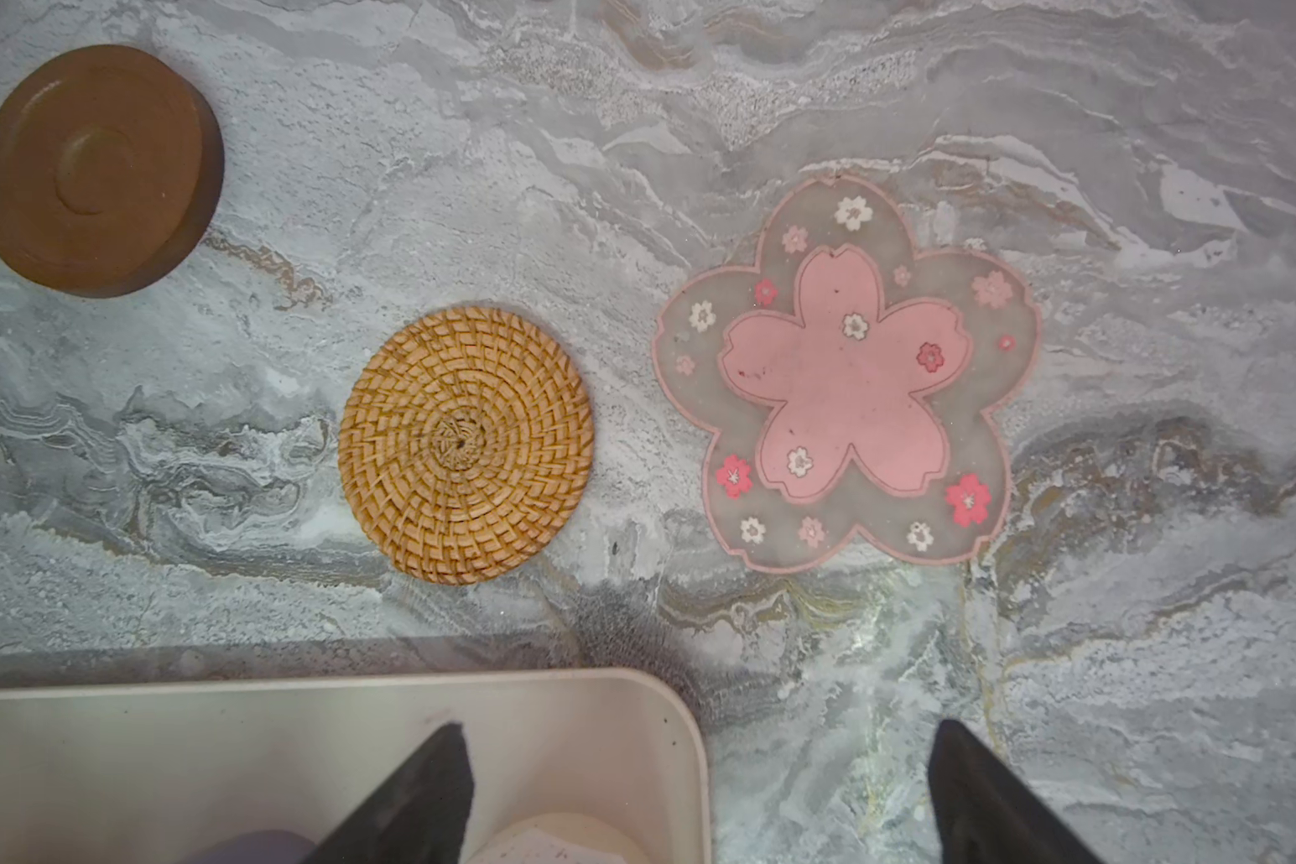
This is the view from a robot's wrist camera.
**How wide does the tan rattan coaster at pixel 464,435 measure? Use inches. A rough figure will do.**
Around 4 in, I'd say.

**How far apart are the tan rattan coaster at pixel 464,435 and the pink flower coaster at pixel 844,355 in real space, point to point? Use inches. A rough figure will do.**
My estimate is 6 in.

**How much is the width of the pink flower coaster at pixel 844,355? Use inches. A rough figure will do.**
Roughly 6 in.

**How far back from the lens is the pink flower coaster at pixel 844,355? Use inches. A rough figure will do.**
9 in or so.

